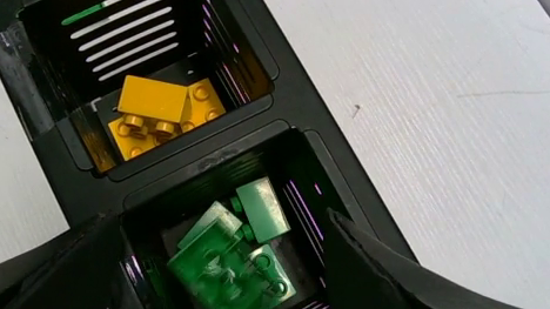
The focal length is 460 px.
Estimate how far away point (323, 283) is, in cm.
26.4
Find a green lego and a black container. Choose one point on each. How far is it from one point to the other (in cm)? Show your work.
Green lego: pixel (256, 196), depth ≈ 24.3 cm
Black container: pixel (186, 18), depth ≈ 24.4 cm
Offset across the image ≈ 10.2 cm
Depth offset = 24.4 - 24.3 = 0.1 cm
Straight-line distance = √(offset across the image² + depth offset²) = √(10.2² + 0.1²) = 10.2 cm
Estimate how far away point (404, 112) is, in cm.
31.9
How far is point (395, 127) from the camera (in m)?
0.317
